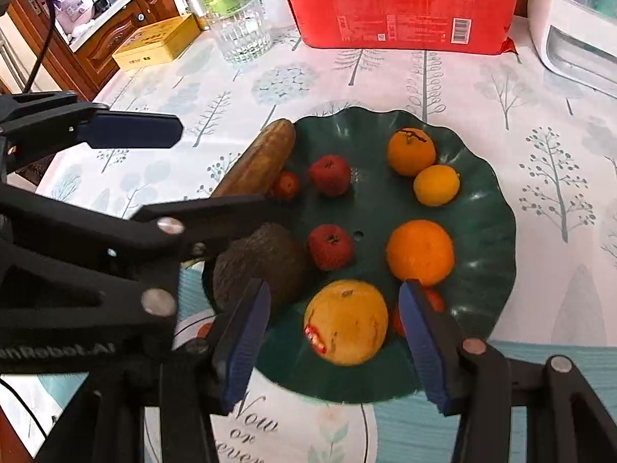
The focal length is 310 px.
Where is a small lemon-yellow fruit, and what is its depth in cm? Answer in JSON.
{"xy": [436, 186], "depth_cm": 22.6}
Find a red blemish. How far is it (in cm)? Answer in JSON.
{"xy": [315, 339], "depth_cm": 16.7}
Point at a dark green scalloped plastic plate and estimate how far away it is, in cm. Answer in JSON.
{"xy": [485, 180], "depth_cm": 22.5}
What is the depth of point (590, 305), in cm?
18.0
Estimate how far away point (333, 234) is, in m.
0.21
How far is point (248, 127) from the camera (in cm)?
33.2
